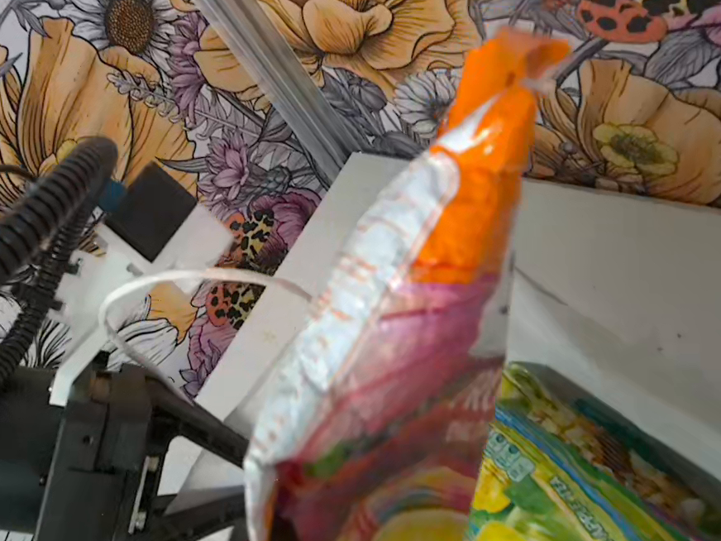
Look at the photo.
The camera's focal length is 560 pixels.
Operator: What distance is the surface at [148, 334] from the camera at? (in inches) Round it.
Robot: around 24 inches
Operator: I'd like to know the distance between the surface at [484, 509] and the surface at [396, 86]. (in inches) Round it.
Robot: around 16 inches
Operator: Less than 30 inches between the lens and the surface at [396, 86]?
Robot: yes
